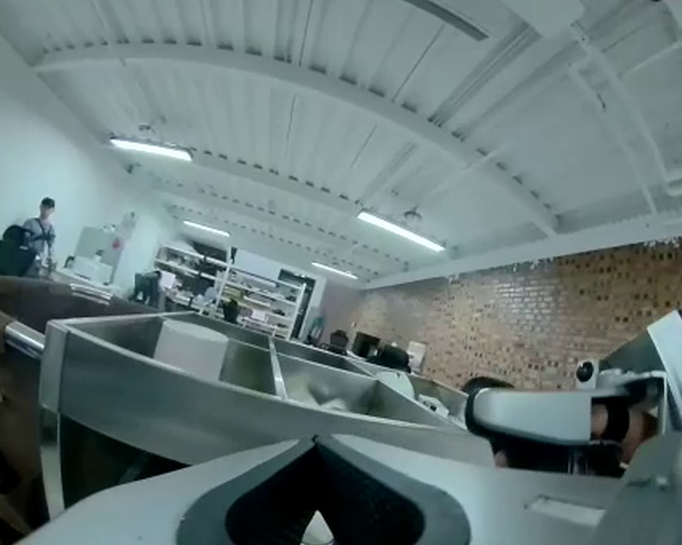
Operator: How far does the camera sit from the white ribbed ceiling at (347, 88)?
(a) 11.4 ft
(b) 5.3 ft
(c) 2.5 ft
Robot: (b)
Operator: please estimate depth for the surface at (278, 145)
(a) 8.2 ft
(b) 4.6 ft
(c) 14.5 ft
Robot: (a)
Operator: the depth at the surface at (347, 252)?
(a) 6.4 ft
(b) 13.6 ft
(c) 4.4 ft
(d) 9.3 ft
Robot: (b)
